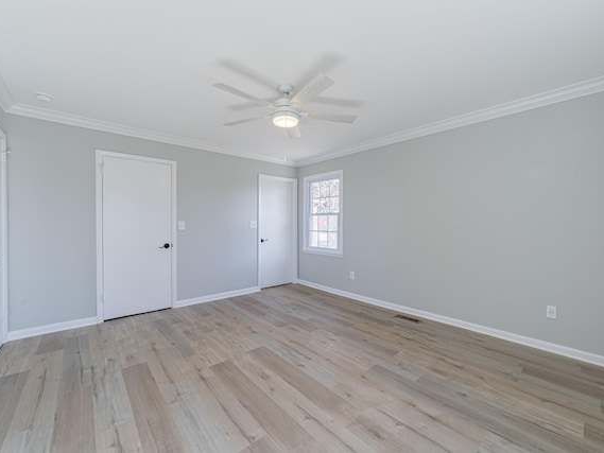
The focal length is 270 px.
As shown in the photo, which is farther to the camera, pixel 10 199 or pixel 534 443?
pixel 10 199

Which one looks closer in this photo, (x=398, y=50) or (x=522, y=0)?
(x=522, y=0)

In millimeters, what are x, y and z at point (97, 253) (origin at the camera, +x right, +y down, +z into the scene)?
(-2562, 333, 3600)

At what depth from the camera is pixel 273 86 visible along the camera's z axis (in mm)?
2519

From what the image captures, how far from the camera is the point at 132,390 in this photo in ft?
7.07

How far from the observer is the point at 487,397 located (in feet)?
6.35

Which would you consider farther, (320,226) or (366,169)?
(320,226)

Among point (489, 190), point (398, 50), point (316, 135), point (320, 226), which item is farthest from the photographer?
point (320, 226)

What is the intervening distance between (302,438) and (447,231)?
2.74m

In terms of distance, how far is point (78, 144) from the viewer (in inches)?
137

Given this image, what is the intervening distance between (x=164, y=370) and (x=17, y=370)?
1236mm

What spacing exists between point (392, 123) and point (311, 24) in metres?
1.98

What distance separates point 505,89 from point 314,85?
191cm

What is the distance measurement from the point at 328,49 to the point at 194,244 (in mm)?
3407

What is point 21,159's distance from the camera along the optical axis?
3.19 metres

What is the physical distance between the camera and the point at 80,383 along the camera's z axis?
228cm

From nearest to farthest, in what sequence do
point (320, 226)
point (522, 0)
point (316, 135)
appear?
point (522, 0) → point (316, 135) → point (320, 226)

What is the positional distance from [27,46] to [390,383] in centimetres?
369

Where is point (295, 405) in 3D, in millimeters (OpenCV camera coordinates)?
(-38, 1260, 1927)

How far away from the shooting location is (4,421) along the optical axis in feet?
6.11

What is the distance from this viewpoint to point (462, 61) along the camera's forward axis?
206cm

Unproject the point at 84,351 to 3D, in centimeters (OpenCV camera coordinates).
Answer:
(-214, 124, 283)

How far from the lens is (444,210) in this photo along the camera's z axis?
3.33 metres
